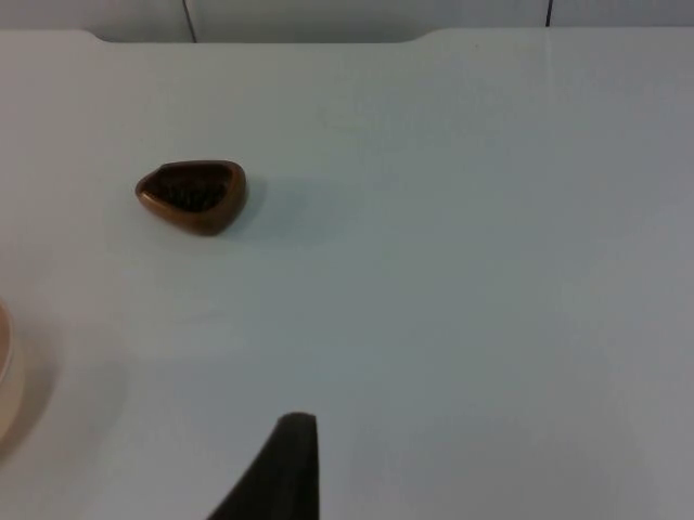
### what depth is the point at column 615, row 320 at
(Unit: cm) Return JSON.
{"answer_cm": 45.9}

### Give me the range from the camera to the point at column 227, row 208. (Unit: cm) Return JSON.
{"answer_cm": 53.5}

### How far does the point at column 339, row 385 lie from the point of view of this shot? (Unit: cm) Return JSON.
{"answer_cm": 44.3}

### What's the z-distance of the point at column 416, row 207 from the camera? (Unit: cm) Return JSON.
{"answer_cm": 54.7}

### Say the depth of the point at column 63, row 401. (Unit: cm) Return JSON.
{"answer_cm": 45.4}

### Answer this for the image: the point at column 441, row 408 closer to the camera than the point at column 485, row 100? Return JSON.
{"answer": true}

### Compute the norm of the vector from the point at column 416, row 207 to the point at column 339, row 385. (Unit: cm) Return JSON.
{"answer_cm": 17.8}

